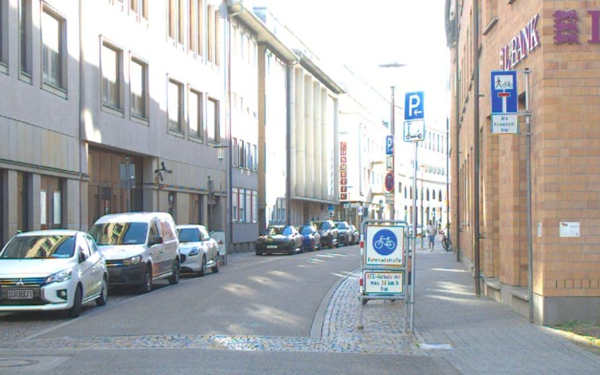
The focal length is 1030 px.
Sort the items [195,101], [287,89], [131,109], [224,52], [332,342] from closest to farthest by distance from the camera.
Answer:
[332,342], [131,109], [195,101], [224,52], [287,89]

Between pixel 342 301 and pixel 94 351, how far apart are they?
863cm

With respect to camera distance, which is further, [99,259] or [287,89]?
[287,89]

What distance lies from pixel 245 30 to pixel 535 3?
129 feet

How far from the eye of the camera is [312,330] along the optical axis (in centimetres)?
1506

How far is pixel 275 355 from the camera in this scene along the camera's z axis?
12.0 m

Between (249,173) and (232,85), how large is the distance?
586 centimetres

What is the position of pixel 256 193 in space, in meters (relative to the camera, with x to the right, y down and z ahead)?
(-2.40, 0.34, 57.15)

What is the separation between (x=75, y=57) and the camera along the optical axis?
1188 inches

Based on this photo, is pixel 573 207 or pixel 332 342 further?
pixel 573 207

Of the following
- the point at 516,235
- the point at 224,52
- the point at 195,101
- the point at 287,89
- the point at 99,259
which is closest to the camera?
the point at 516,235

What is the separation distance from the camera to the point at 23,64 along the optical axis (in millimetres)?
26242

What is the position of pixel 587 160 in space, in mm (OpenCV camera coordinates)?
(4338, -382, 15509)

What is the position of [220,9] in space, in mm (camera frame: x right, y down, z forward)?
(-3807, -8125, 49220)

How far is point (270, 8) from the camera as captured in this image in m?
61.0

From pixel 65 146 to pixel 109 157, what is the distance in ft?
19.8

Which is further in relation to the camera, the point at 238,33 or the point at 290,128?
the point at 290,128

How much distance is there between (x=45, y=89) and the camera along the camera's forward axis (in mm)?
27320

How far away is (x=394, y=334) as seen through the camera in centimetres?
1502

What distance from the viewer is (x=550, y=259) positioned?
15.5 metres

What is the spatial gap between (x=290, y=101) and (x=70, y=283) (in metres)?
50.2

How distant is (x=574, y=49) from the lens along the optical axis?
51.0 feet

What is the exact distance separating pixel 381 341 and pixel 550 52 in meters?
4.97
